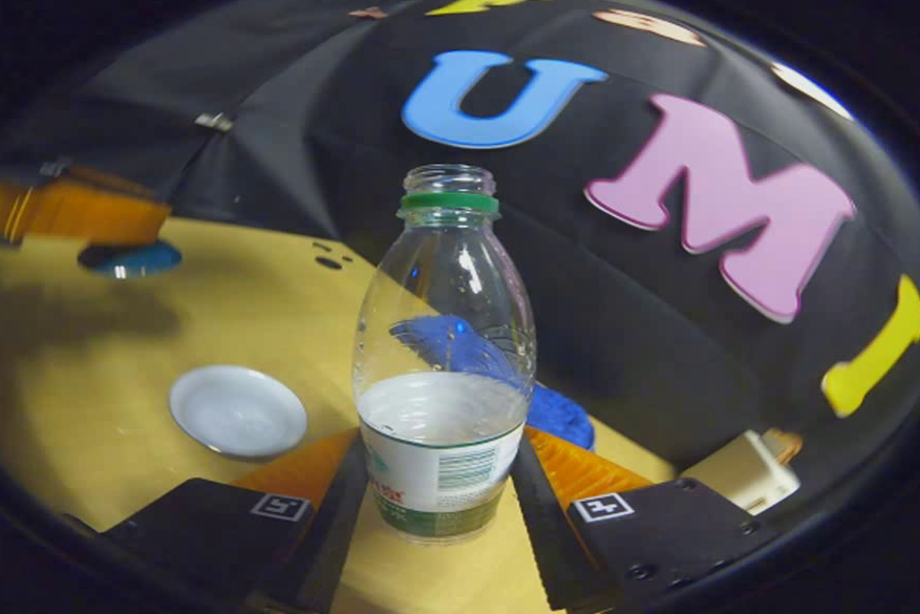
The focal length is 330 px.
Seen from the camera, the bottle @ column 446, row 338 lies at a depth of 10 cm.
Side to side, the width of the bottle @ column 446, row 338 is about 6 cm.
